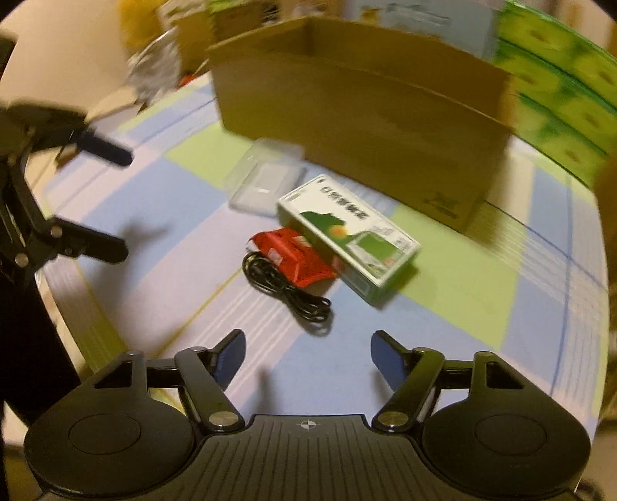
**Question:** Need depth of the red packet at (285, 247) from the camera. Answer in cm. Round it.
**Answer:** ~21 centimeters.

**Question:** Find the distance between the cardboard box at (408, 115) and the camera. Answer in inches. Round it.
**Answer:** ~8 inches.

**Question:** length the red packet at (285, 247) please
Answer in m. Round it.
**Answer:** ~0.05 meters.

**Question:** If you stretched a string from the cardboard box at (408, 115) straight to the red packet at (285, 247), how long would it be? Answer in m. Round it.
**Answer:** ~0.15 meters.

